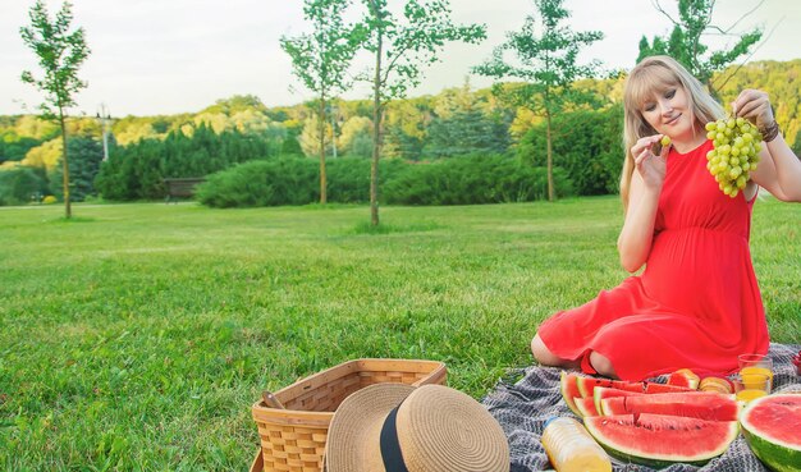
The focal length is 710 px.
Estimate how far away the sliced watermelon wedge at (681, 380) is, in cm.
254.9
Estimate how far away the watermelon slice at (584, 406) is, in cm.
237.3
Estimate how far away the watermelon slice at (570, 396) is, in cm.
250.8
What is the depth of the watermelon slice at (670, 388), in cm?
235.4
